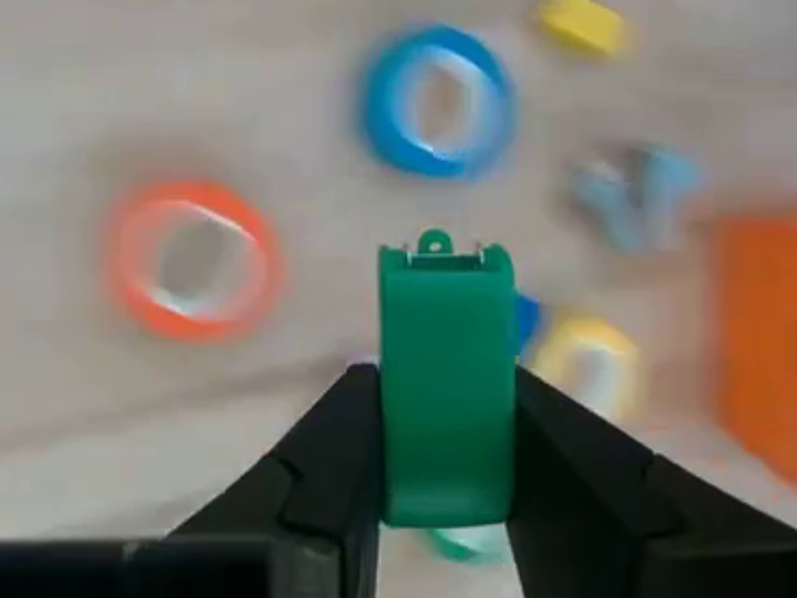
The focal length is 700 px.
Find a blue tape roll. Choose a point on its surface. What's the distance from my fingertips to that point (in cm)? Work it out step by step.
Where the fingertips would meet: at (435, 390), depth ≈ 11.0 cm
Blue tape roll: at (434, 46), depth ≈ 28.9 cm
Forward = object depth − fingertip depth = 28.9 − 11.0 = 17.9 cm
Right of the fingertips ≈ 1.6 cm
Down from the fingertips ≈ -11.0 cm
Straight-line distance = √(forward² + right² + down²) = √(17.9² + 1.6² + (-11.0)²) = 21.1 cm
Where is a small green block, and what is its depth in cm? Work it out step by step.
Position in the image: (447, 321)
Edges: (382, 378), (514, 378)
Span in the image = 514 − 382 = 132 px
Real span ≈ 1.7 cm
Distance = focal length × real span ÷ span in the image = 700 × 1.7 ÷ 132 = 9.0 cm
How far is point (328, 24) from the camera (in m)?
0.295
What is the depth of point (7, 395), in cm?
28.1
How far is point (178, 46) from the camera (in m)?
0.277
